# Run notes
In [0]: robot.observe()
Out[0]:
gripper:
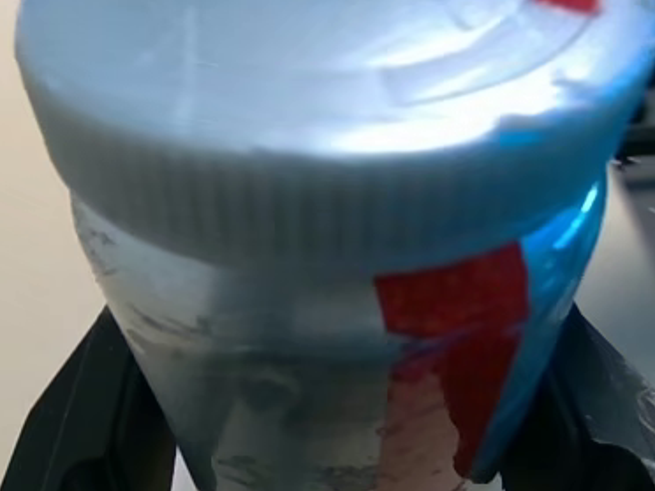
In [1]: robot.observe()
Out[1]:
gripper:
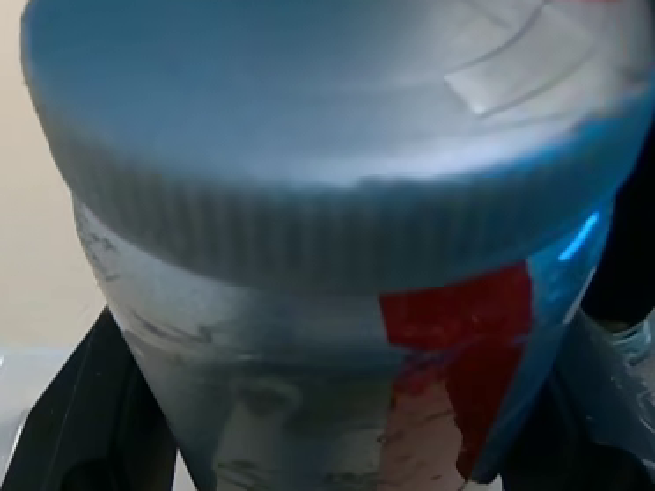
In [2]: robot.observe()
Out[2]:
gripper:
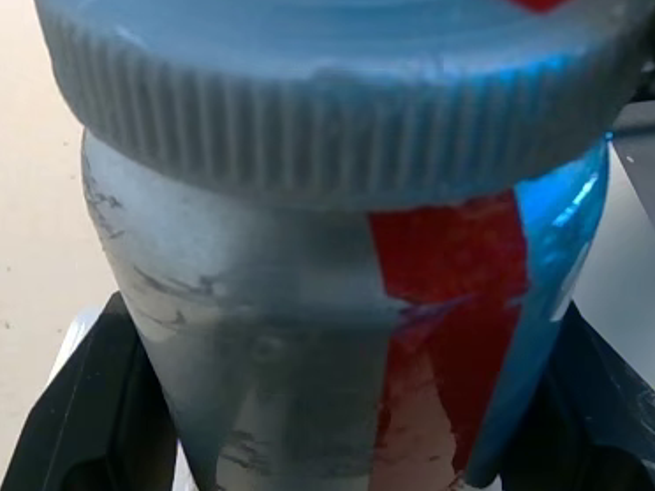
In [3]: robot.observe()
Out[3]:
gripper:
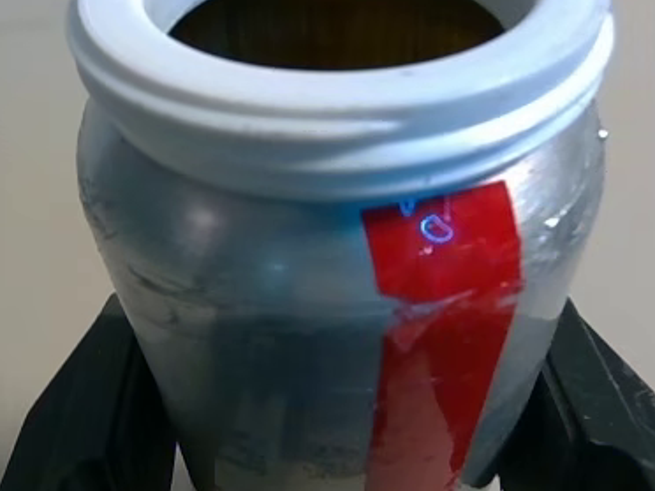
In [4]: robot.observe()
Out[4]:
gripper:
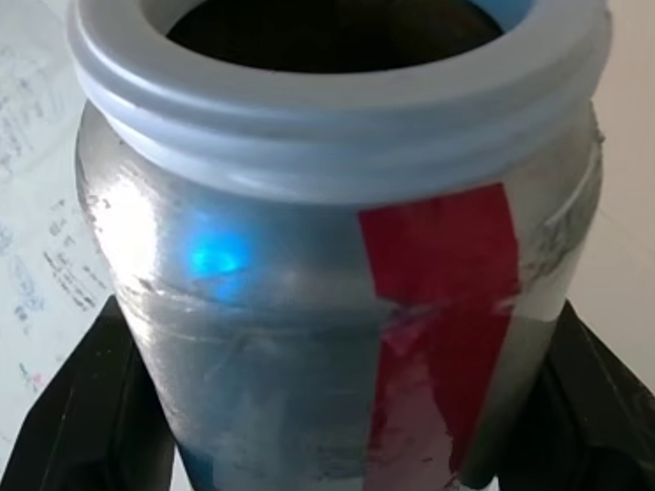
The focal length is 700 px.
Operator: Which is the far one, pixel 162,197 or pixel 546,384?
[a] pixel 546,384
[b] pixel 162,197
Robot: a
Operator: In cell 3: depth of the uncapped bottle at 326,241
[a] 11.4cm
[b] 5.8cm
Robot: b
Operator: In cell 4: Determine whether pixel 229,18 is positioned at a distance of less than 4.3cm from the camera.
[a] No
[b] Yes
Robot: a
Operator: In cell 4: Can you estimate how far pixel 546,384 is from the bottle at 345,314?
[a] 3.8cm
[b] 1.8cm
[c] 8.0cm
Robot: a
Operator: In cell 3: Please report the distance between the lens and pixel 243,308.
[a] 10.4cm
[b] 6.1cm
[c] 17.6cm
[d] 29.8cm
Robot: b
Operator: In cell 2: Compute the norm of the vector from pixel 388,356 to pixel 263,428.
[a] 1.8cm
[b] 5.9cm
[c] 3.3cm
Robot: a
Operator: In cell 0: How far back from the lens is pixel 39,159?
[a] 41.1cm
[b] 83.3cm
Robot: a
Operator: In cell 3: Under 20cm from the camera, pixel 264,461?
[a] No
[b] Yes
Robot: b
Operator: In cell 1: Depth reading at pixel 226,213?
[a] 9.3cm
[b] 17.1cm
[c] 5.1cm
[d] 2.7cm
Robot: c
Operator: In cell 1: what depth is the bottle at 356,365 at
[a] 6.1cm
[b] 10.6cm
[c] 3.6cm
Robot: a
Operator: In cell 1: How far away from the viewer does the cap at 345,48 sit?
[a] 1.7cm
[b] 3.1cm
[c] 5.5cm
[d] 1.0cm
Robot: c
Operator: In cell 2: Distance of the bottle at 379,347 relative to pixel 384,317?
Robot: 0.4cm
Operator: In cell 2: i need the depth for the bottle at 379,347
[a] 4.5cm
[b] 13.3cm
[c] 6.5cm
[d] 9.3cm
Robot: c
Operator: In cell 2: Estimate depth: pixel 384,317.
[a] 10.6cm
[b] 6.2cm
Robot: b
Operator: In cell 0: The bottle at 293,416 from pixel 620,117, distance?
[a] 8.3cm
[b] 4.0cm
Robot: b
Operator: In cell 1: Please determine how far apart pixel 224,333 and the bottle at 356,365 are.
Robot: 1.2cm
